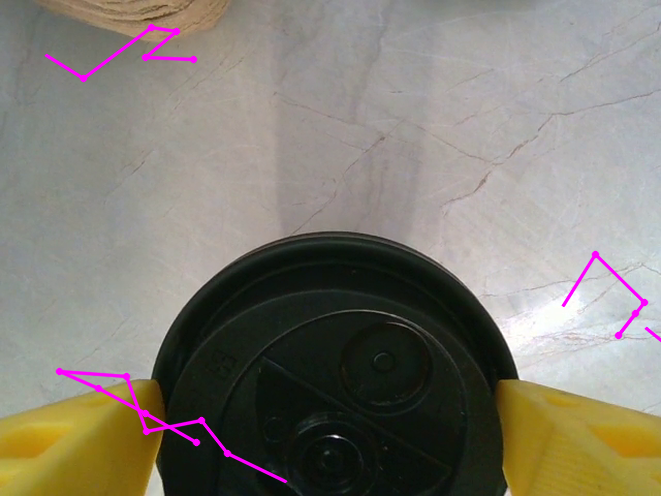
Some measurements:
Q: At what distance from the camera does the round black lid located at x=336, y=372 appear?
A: ~8.2 centimetres.
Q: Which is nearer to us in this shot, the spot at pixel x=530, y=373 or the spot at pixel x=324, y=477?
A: The spot at pixel x=324, y=477.
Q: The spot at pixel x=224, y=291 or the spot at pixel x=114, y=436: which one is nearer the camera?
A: The spot at pixel x=114, y=436.
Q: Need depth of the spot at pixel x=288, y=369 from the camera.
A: ~8.2 centimetres.
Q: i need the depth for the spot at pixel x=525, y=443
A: ~8.0 centimetres.
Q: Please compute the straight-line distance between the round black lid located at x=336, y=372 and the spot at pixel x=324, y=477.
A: ~2.2 centimetres.
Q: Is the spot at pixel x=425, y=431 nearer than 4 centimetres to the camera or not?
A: No.
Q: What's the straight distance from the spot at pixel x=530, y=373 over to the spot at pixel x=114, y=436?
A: ~20.0 centimetres.
